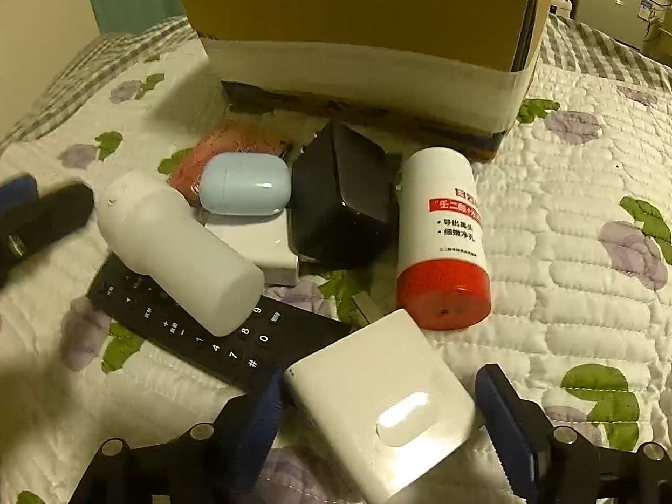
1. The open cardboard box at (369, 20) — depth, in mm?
Approximately 120 millimeters
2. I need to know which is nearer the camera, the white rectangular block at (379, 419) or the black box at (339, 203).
The white rectangular block
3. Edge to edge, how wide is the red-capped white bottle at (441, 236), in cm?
Approximately 3.2 centimeters
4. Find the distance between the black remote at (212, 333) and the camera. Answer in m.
Approximately 0.117 meters
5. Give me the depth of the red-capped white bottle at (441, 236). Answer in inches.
Approximately 4.6 inches
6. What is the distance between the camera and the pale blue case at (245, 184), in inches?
Approximately 5.7 inches
